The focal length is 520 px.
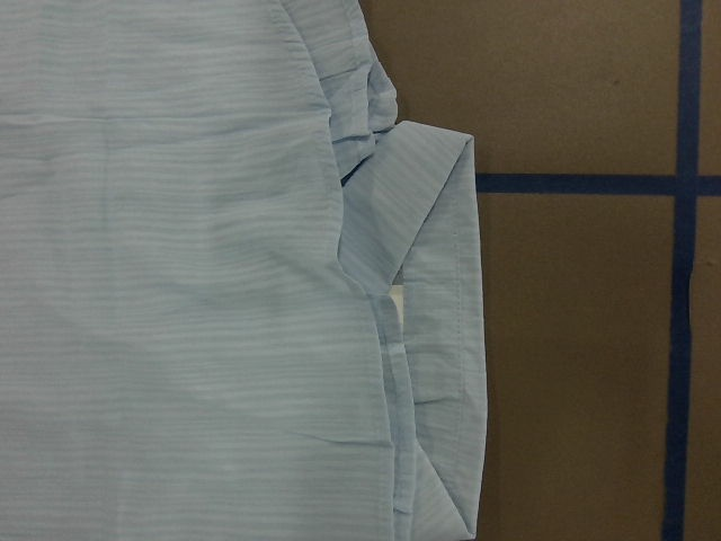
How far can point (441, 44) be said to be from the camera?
0.273 metres

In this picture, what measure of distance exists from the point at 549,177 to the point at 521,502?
162 millimetres

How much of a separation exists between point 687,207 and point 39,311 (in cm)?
35.3

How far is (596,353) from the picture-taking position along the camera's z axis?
254 millimetres

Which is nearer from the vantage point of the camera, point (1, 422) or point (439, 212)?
point (439, 212)

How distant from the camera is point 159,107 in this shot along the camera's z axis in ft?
0.965

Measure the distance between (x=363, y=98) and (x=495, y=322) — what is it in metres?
0.135

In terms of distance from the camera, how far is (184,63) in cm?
29.4

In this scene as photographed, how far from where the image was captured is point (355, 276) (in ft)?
0.893

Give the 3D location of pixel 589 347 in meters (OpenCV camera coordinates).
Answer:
(0.112, 0.039, 0.255)

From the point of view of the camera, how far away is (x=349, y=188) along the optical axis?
0.896ft

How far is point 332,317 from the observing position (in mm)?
274

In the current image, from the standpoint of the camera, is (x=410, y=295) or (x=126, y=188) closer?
(x=410, y=295)

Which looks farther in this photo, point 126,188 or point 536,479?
point 126,188

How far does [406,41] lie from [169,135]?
0.139 meters

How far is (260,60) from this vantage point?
287mm

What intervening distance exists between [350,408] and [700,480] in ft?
0.556

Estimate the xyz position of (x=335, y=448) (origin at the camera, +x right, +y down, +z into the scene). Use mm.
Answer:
(-14, 94, 273)

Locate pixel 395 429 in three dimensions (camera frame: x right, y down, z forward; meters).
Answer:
(0.017, 0.083, 0.267)

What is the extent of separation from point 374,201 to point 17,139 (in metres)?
0.220

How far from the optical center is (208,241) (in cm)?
28.5
